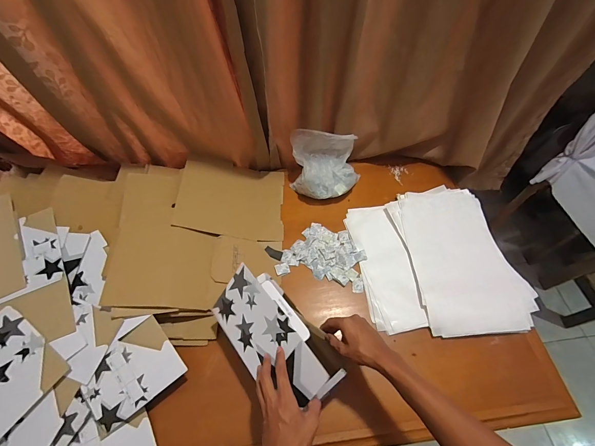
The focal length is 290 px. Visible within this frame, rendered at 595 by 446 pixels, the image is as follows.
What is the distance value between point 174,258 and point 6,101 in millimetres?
579

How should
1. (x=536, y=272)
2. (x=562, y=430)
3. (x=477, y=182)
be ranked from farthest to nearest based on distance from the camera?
(x=536, y=272) → (x=562, y=430) → (x=477, y=182)

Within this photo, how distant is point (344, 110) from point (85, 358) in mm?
864

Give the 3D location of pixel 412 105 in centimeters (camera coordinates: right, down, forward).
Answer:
(31.7, -32.6, 80.3)

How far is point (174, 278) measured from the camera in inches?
27.77

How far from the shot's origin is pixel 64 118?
766 millimetres

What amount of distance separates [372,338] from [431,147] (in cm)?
70.0

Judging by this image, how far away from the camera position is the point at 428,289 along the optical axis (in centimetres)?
74.6

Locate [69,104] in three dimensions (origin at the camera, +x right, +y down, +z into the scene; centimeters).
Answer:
(-55.8, -29.1, 71.0)

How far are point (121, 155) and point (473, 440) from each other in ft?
3.45

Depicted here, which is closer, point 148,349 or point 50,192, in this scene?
point 148,349

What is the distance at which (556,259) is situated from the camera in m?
1.48

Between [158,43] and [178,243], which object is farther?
[178,243]

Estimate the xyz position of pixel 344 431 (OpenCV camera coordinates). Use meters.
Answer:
(0.100, 0.440, 0.612)

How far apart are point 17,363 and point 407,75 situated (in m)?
1.07

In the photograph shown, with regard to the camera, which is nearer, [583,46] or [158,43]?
[158,43]

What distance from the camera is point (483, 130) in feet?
2.59

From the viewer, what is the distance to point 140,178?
2.718 feet

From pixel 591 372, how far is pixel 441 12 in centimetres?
176.5

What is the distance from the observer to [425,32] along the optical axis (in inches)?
24.84

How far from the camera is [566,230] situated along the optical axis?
1.44 meters

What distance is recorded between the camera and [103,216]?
760mm

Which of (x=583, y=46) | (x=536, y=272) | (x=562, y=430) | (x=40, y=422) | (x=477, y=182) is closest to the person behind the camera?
(x=40, y=422)
